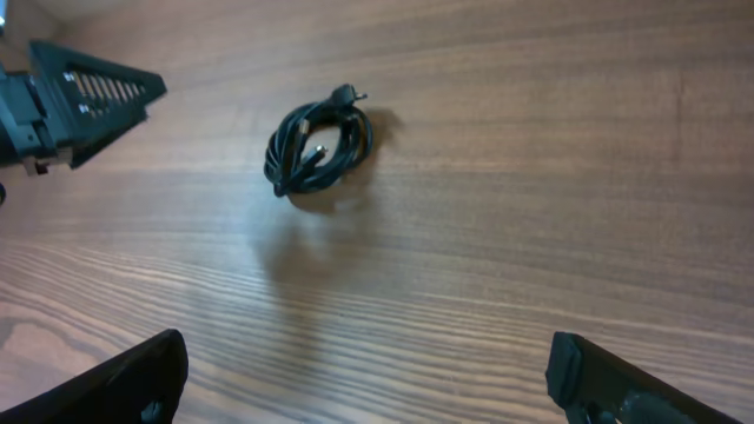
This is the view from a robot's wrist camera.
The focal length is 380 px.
Laterally, the plug @ column 344, row 95 lies away from the gripper tips by 3 cm left.
Seen from the wrist camera, the plug @ column 344, row 95 sits off the gripper axis vertically, at 2 cm up.
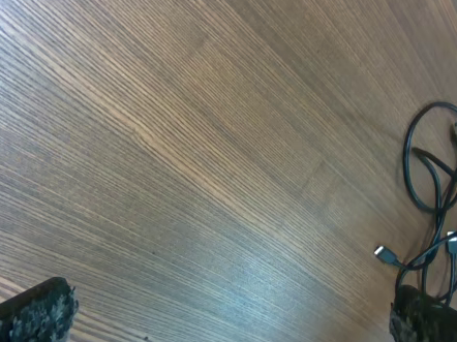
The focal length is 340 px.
Laterally, the small connector @ column 384, row 254 lies away from the gripper tips by 18 cm right.
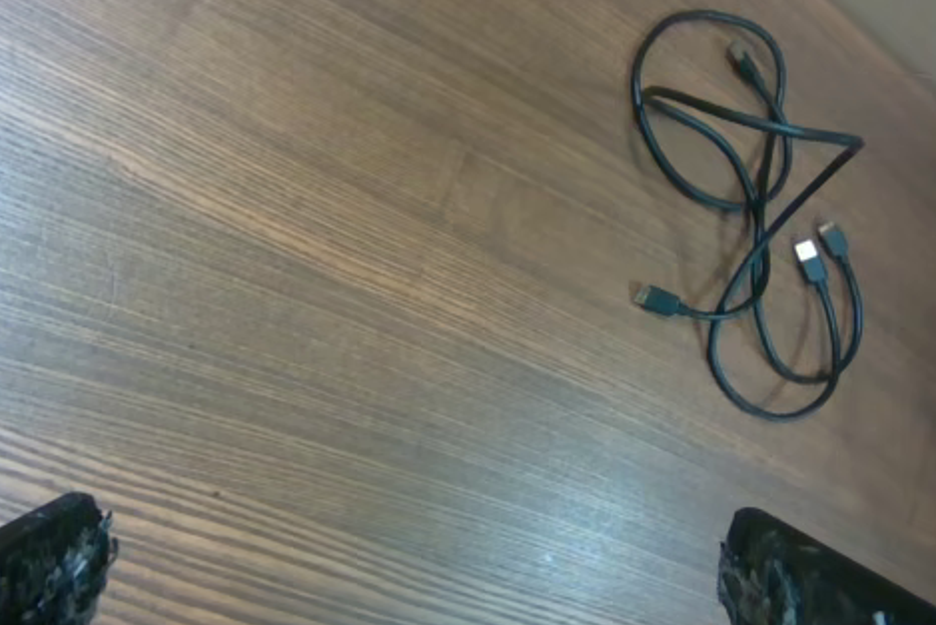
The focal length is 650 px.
Laterally, the small connector @ column 657, row 302 lies away from the gripper tips by 15 cm right.
